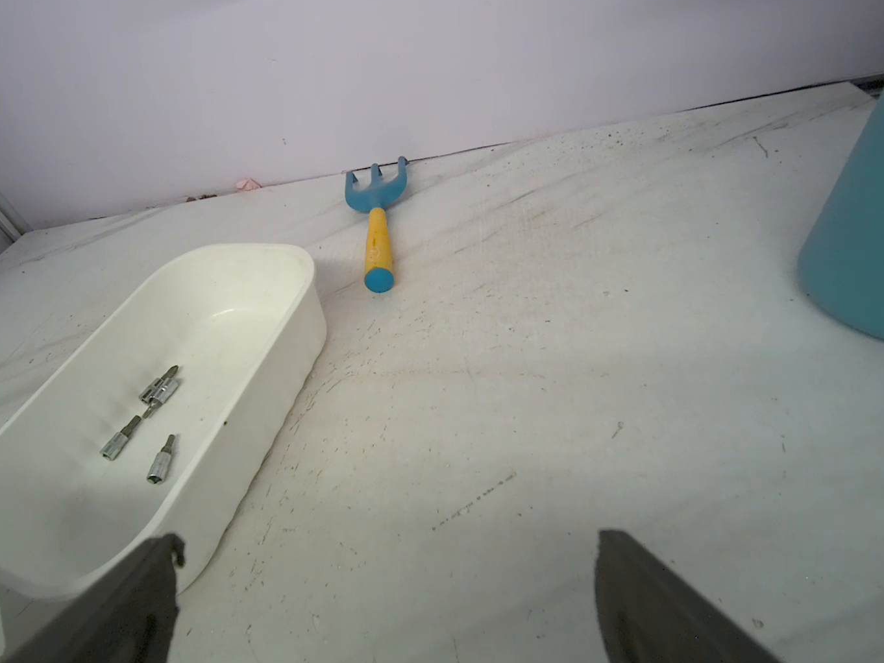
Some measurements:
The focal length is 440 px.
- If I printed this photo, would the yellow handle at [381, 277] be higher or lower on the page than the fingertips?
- Higher
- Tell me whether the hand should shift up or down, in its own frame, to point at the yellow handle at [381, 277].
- Down
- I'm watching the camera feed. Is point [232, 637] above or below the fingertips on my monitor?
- Below
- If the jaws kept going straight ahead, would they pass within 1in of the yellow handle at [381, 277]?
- No
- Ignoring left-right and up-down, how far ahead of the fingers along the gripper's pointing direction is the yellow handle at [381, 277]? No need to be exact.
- 0.28m
